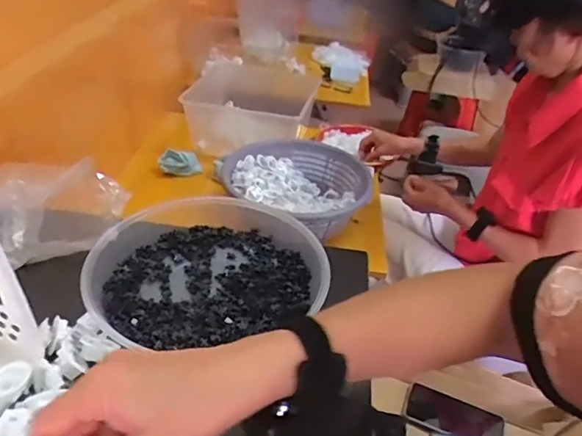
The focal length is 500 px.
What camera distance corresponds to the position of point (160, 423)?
0.27 m

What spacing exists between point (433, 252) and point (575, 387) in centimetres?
80.9

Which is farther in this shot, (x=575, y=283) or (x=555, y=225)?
(x=555, y=225)

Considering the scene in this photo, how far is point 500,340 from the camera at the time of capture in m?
0.36

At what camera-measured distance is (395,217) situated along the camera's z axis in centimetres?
121.1

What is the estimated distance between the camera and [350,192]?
1.07m

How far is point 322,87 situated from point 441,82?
88.9cm

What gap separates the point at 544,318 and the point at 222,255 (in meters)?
0.34

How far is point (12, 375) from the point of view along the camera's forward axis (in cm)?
39.1

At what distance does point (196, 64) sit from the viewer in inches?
64.85

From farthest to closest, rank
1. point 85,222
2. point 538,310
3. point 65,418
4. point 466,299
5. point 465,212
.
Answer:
point 465,212, point 85,222, point 466,299, point 538,310, point 65,418

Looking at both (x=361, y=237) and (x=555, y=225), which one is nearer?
(x=555, y=225)

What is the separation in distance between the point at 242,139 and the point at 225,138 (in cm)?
4.7

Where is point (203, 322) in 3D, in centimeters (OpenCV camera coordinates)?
(-8.0, 9.6, 45.8)

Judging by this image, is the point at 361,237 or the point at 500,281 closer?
the point at 500,281

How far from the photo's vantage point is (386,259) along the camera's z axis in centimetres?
112.1

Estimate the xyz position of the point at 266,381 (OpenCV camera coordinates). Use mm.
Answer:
(-14, 96, 291)

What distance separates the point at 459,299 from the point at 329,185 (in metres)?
0.80

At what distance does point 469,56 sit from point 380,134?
1.69 meters

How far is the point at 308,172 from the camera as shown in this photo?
3.793ft

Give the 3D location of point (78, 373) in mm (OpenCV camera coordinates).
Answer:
(-173, 127, 405)

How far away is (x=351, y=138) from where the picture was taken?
4.738ft

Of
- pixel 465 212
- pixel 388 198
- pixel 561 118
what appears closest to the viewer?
pixel 561 118
